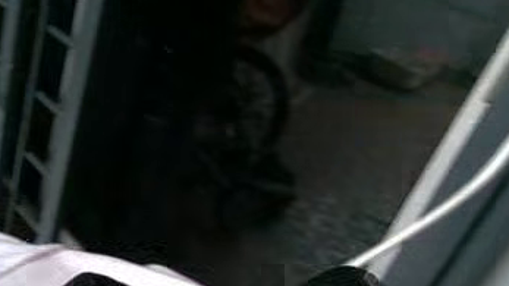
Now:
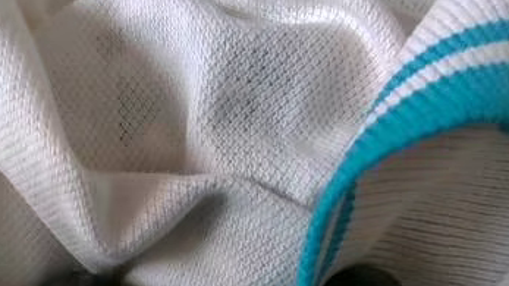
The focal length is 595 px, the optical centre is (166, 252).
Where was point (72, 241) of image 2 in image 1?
out of view
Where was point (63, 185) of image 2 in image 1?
out of view
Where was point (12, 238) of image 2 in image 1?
out of view
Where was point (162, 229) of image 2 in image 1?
out of view
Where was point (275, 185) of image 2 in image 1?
out of view
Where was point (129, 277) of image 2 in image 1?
out of view
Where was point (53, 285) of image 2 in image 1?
out of view
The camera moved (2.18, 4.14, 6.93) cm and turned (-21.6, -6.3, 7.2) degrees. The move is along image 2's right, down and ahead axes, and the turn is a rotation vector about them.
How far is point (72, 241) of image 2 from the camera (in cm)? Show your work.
Match in image 1: out of view, so can't triangulate
Estimated depth ≈ 8.1 cm
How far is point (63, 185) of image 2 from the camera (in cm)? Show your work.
Match in image 1: out of view, so can't triangulate
Estimated depth ≈ 7.6 cm
